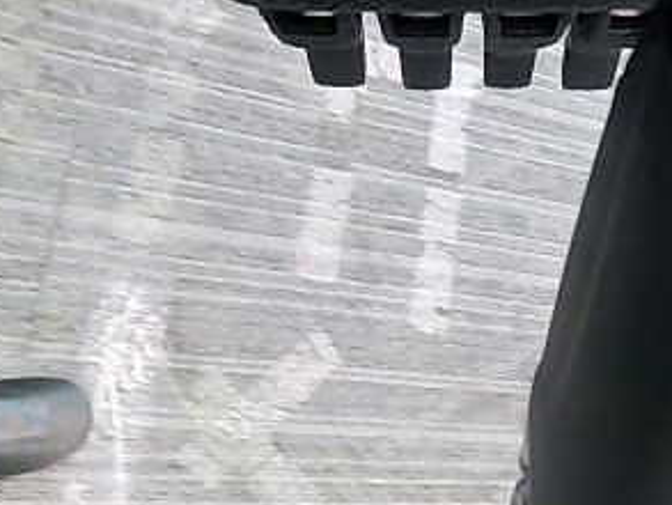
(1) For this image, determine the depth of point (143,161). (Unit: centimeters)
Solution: Somewhere near 68.4 centimeters.
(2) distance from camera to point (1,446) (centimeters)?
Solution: It's 61.6 centimeters away.
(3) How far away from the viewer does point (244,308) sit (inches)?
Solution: Point (244,308) sits about 27.5 inches away.
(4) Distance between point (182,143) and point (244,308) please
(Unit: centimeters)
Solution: Best guess: 17.2 centimeters.
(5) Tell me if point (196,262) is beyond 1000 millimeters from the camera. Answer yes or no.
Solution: no
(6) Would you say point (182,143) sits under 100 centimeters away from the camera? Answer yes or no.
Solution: yes
